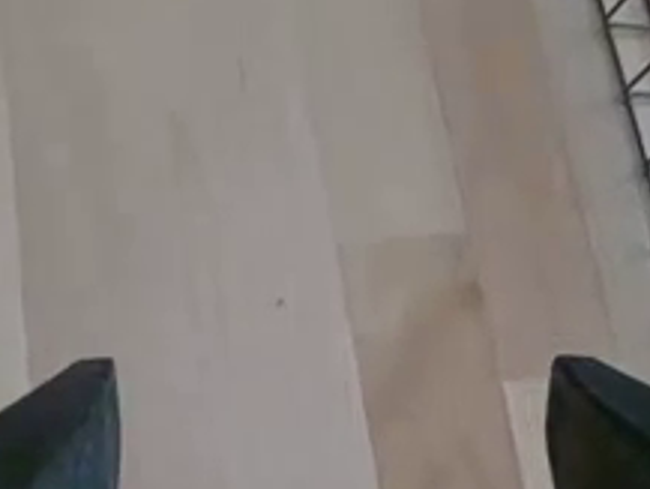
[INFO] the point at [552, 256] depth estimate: 328 millimetres
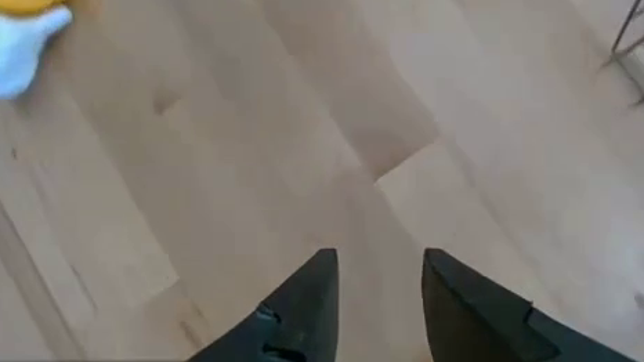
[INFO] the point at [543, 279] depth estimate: 232 millimetres
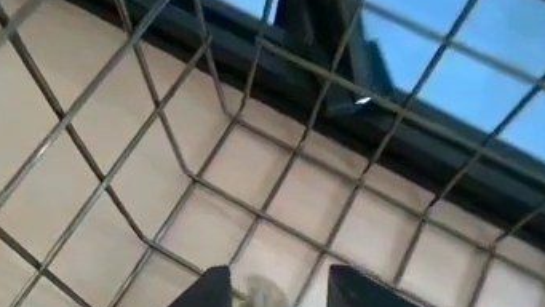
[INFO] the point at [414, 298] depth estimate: 173 millimetres
